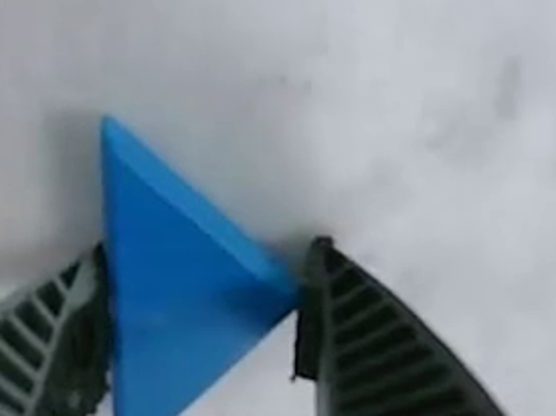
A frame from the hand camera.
- What's the depth to the point at (441, 386)?
A. 1.0 inches
B. 0.5 inches
C. 2.0 inches
D. 3.9 inches
- D.
- What's the depth to the small light-blue triangular tile at (170, 305)?
A. 2.2 inches
B. 4.4 inches
- B.
- What's the depth to the point at (51, 247)?
A. 9.2 inches
B. 3.2 inches
C. 6.5 inches
D. 4.6 inches
- D.
- What's the depth to the point at (122, 152)?
A. 4.2 inches
B. 2.3 inches
- A.
